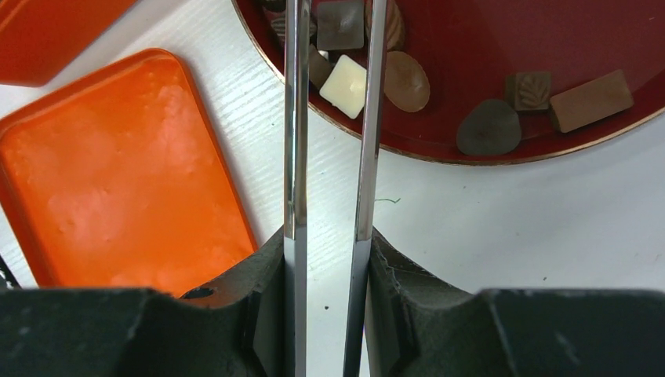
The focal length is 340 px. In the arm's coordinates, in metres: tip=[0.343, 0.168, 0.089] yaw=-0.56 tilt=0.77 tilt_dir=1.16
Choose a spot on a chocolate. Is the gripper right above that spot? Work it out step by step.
Chocolate: at (407, 82)
Spot straight below the gripper: (345, 199)
Error right in the image: about 0.037 m
Error up in the image: about 0.071 m
Image right, in the arm's axes = (cos(yaw), sin(yaw)) = (cos(-0.56), sin(-0.56)) = (0.847, -0.531)
Image up, in the arm's axes = (-sin(yaw), cos(yaw)) = (0.531, 0.847)
Move = error right * image right + error up * image up = 0.037 * (0.847, -0.531) + 0.071 * (0.531, 0.847) = (0.069, 0.040) m
Goal = tip + move = (0.343, 0.168) + (0.069, 0.040) = (0.412, 0.208) m
Distance to move = sqrt(0.069^2 + 0.040^2) = 0.080 m
Lined up (within 0.02 m)? 0.080 >= 0.02, so no
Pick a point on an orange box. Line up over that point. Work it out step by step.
Orange box: at (49, 27)
Spot straight below the gripper: (345, 199)
Error right in the image: about -0.175 m
Error up in the image: about 0.105 m
Image right, in the arm's axes = (cos(yaw), sin(yaw)) = (cos(-0.56), sin(-0.56)) = (0.847, -0.531)
Image up, in the arm's axes = (-sin(yaw), cos(yaw)) = (0.531, 0.847)
Move = error right * image right + error up * image up = -0.175 * (0.847, -0.531) + 0.105 * (0.531, 0.847) = (-0.092, 0.182) m
Goal = tip + move = (0.343, 0.168) + (-0.092, 0.182) = (0.251, 0.350) m
Distance to move = sqrt((-0.092)^2 + 0.182^2) = 0.204 m
Already lined up (within 0.02 m)? 0.204 >= 0.02, so no
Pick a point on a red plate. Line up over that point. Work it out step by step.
Red plate: at (481, 39)
Spot straight below the gripper: (345, 199)
Error right in the image: about 0.080 m
Error up in the image: about 0.098 m
Image right, in the arm's axes = (cos(yaw), sin(yaw)) = (cos(-0.56), sin(-0.56)) = (0.847, -0.531)
Image up, in the arm's axes = (-sin(yaw), cos(yaw)) = (0.531, 0.847)
Move = error right * image right + error up * image up = 0.080 * (0.847, -0.531) + 0.098 * (0.531, 0.847) = (0.120, 0.041) m
Goal = tip + move = (0.343, 0.168) + (0.120, 0.041) = (0.463, 0.209) m
Distance to move = sqrt(0.120^2 + 0.041^2) = 0.127 m
Already lined up (within 0.02 m)? 0.127 >= 0.02, so no
